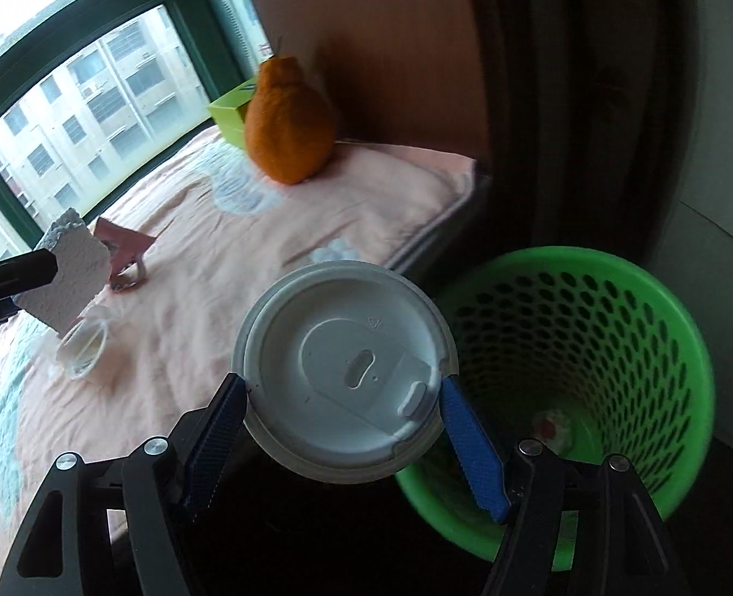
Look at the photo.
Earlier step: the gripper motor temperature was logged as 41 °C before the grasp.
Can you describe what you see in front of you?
My gripper is holding a round whitish lid, like one from a takeaway cup, near a green basket with holes in its sides. To the left, a pale pink cloth by a window has an orange fruit, a green box and a few small scraps on it. Another dark gripper-like part at the left edge is by a rough-edged whitish piece.
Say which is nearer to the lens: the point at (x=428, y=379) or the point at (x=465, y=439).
the point at (x=465, y=439)
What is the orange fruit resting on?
It is resting on a pale pink cloth beside a window.
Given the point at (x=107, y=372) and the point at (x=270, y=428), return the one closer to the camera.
the point at (x=270, y=428)
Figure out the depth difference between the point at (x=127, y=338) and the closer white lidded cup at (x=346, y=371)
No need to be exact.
157 mm
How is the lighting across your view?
Bright by the window, dark elsewhere
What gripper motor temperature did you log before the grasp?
41 °C
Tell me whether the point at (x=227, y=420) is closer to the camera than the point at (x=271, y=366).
yes
